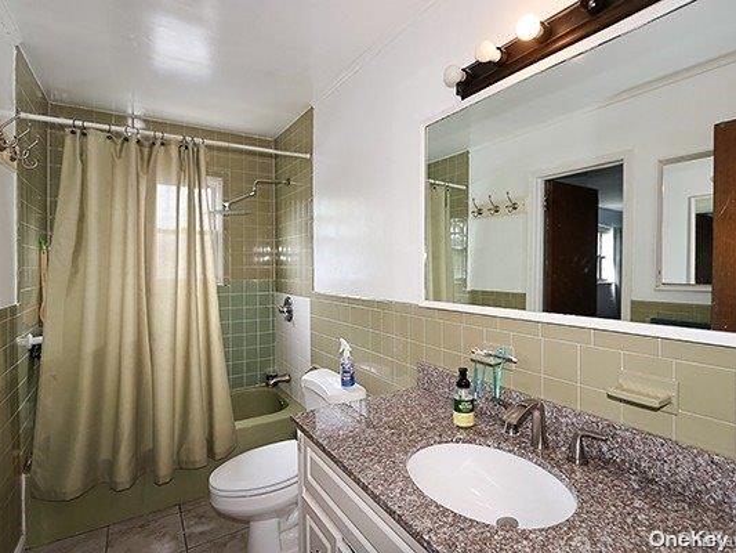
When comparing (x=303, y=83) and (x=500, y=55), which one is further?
(x=303, y=83)

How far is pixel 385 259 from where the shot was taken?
1.73 metres

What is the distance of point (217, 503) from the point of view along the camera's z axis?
159 centimetres

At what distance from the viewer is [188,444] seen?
86.0 inches

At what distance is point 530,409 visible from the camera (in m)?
1.02

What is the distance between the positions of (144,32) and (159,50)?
0.14 meters

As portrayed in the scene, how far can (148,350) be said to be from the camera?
2.09 meters

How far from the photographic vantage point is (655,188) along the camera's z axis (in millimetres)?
899

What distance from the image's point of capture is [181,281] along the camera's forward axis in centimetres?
215

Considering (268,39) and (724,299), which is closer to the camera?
(724,299)

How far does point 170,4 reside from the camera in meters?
1.47

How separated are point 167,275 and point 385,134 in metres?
1.41

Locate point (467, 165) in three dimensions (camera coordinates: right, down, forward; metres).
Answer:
(0.37, -0.41, 1.38)

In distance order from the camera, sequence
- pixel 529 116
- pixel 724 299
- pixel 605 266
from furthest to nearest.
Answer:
1. pixel 529 116
2. pixel 605 266
3. pixel 724 299

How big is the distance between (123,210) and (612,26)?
2.23 meters

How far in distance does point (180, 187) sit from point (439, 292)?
161cm

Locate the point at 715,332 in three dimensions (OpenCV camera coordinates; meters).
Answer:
(0.71, 0.11, 0.75)

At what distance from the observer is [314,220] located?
7.91 feet

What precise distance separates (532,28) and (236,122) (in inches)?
87.9

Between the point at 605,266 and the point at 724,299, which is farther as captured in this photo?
the point at 605,266

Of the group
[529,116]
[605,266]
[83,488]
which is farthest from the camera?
[83,488]

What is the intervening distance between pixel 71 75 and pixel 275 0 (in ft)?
4.49

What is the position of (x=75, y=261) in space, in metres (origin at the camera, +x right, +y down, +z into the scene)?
(-1.49, -0.07, 1.99)
